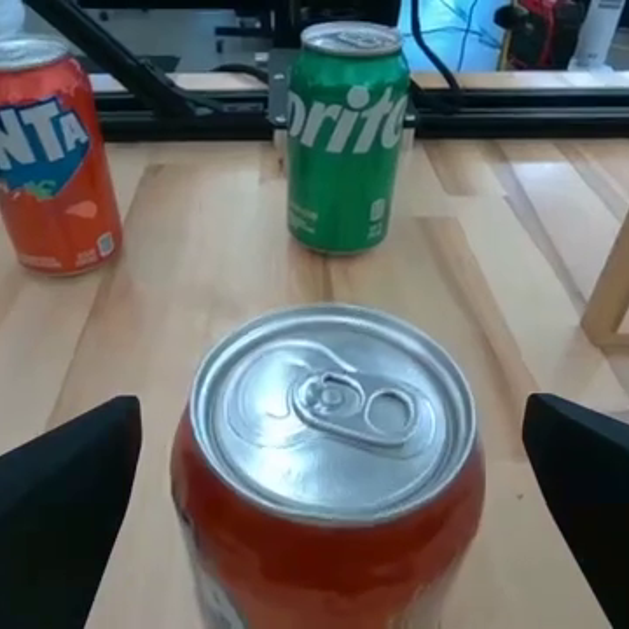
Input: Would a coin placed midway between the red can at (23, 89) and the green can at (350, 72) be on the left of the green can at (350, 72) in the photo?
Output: Yes.
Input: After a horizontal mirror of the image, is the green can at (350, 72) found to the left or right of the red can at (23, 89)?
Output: Left.
